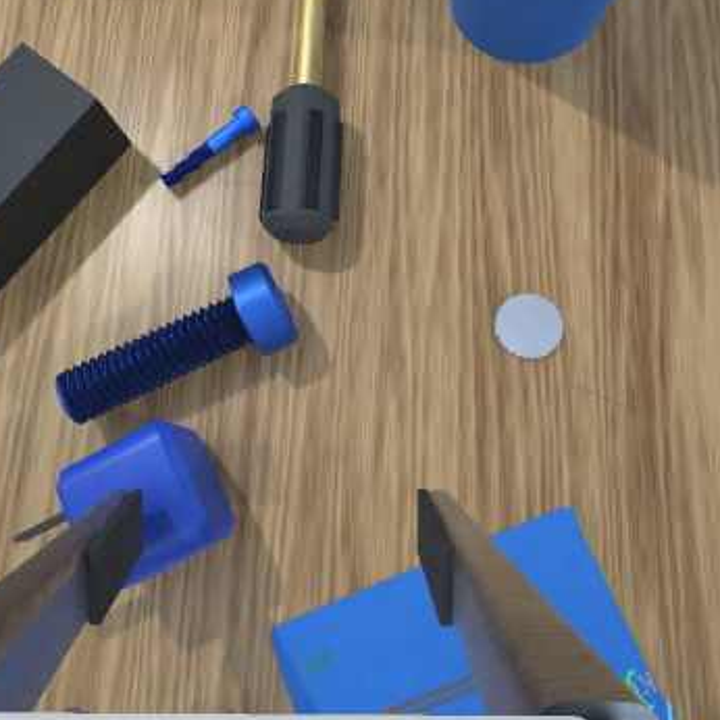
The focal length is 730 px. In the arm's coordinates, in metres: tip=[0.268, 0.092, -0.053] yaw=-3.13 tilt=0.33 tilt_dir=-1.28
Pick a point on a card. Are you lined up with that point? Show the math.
Card: at (425, 660)
Spot straight below the gripper: (299, 514)
Error right in the image: about 0.033 m
Error up in the image: about -0.034 m
Image right, in the arm's axes = (cos(yaw), sin(yaw)) = (cos(-3.13), sin(-3.13)) = (-1.000, -0.012)
Image up, in the arm's axes = (-sin(yaw), cos(yaw)) = (0.012, -1.000)
Move = error right * image right + error up * image up = 0.033 * (-1.000, -0.012) + (-0.034) * (0.012, -1.000) = (-0.033, 0.034) m
Target = tip + move = (0.268, 0.092) + (-0.033, 0.034) = (0.235, 0.126) m
Distance to move = sqrt((-0.033)^2 + 0.034^2) = 0.047 m
Lined up (within 0.02 m)? 0.047 >= 0.02, so no
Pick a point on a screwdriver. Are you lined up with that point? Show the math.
Screwdriver: at (304, 119)
Spot straight below the gripper: (299, 514)
Error right in the image: about 0.005 m
Error up in the image: about 0.107 m
Image right, in the arm's axes = (cos(yaw), sin(yaw)) = (cos(-3.13), sin(-3.13)) = (-1.000, -0.012)
Image up, in the arm's axes = (-sin(yaw), cos(yaw)) = (0.012, -1.000)
Move = error right * image right + error up * image up = 0.005 * (-1.000, -0.012) + 0.107 * (0.012, -1.000) = (-0.004, -0.107) m
Target = tip + move = (0.268, 0.092) + (-0.004, -0.107) = (0.264, -0.015) m
Distance to move = sqrt((-0.004)^2 + (-0.107)^2) = 0.107 m
Lined up (within 0.02 m)? 0.107 >= 0.02, so no
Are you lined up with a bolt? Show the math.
Bolt: at (182, 346)
Spot straight below the gripper: (299, 514)
Error right in the image: about -0.028 m
Error up in the image: about 0.044 m
Image right, in the arm's axes = (cos(yaw), sin(yaw)) = (cos(-3.13), sin(-3.13)) = (-1.000, -0.012)
Image up, in the arm's axes = (-sin(yaw), cos(yaw)) = (0.012, -1.000)
Move = error right * image right + error up * image up = -0.028 * (-1.000, -0.012) + 0.044 * (0.012, -1.000) = (0.029, -0.044) m
Target = tip + move = (0.268, 0.092) + (0.029, -0.044) = (0.297, 0.048) m
Distance to move = sqrt(0.029^2 + (-0.044)^2) = 0.053 m
Lined up (within 0.02 m)? 0.053 >= 0.02, so no
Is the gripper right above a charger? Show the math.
Charger: at (169, 494)
Spot straight below the gripper: (299, 514)
Error right in the image: about -0.026 m
Error up in the image: about 0.006 m
Image right, in the arm's axes = (cos(yaw), sin(yaw)) = (cos(-3.13), sin(-3.13)) = (-1.000, -0.012)
Image up, in the arm's axes = (-sin(yaw), cos(yaw)) = (0.012, -1.000)
Move = error right * image right + error up * image up = -0.026 * (-1.000, -0.012) + 0.006 * (0.012, -1.000) = (0.026, -0.006) m
Target = tip + move = (0.268, 0.092) + (0.026, -0.006) = (0.294, 0.086) m
Distance to move = sqrt(0.026^2 + (-0.006)^2) = 0.027 m
Lined up (within 0.02 m)? 0.027 >= 0.02, so no
